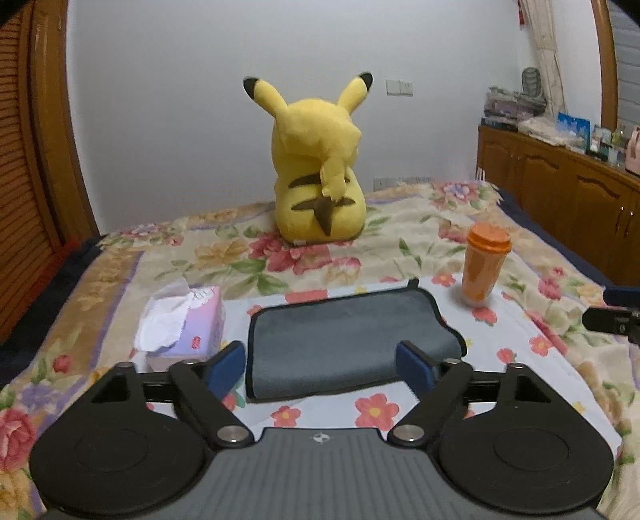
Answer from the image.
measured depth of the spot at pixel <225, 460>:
0.05 m.
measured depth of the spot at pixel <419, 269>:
0.61 m.
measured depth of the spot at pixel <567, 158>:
0.97 m.
